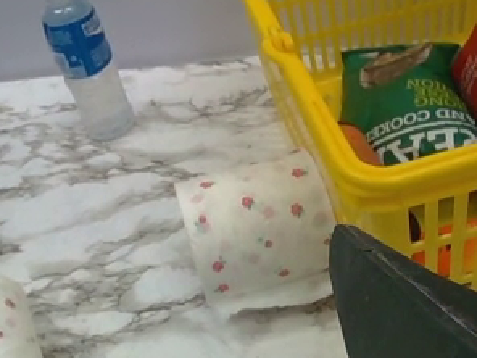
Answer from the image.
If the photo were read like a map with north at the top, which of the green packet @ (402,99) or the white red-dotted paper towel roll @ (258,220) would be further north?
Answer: the green packet
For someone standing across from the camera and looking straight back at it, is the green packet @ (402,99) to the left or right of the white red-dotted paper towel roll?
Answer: left
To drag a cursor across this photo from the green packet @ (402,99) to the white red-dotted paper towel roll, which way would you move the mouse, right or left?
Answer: left
